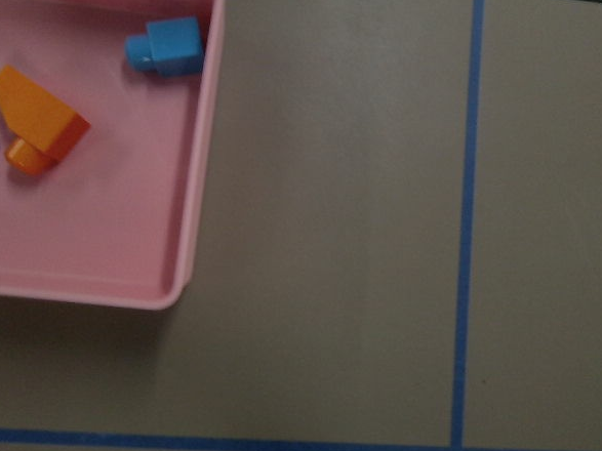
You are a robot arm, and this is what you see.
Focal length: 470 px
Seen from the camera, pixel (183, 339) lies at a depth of 36.4 centimetres.
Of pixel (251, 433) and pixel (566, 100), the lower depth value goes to pixel (251, 433).
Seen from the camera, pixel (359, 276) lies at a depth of 38.2 centimetres.
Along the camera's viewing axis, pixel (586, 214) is 40.6 centimetres out.
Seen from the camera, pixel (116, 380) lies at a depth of 35.6 centimetres.
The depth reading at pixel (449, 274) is 38.9 centimetres.
